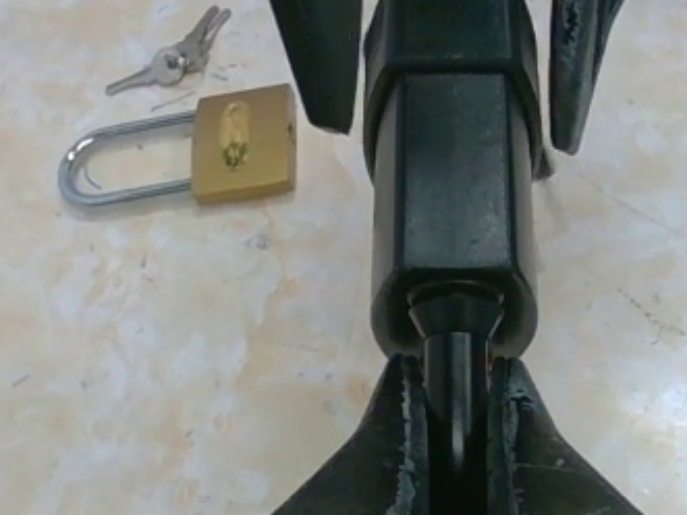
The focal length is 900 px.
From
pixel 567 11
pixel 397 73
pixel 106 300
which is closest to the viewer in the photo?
pixel 397 73

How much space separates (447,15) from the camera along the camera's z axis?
0.129 m

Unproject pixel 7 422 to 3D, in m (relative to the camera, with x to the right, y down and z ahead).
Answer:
(-0.140, 0.070, 0.398)

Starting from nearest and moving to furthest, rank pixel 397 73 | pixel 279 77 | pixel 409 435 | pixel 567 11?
pixel 409 435 → pixel 397 73 → pixel 567 11 → pixel 279 77

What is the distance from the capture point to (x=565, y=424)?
0.330 m

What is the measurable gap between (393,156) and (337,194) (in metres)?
0.285

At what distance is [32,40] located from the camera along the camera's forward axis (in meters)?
0.512

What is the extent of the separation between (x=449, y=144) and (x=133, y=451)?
0.287 meters

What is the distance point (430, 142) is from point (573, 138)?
0.062 meters

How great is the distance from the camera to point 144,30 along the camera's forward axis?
0.494 m

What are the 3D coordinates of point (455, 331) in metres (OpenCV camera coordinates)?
(0.015, 0.010, 0.117)

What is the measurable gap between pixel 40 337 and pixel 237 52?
6.62 inches

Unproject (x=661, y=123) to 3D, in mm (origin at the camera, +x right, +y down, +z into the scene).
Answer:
(140, -59, 381)

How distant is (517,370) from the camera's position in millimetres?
131

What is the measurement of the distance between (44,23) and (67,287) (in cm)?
17.3

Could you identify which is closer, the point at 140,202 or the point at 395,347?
the point at 395,347

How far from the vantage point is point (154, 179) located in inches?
17.37

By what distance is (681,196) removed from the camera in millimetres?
362

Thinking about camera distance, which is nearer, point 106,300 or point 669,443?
point 669,443

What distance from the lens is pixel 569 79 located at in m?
0.162

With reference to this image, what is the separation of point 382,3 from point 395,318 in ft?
0.157

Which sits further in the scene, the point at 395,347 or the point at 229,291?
the point at 229,291

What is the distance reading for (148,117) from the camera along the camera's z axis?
46.3cm
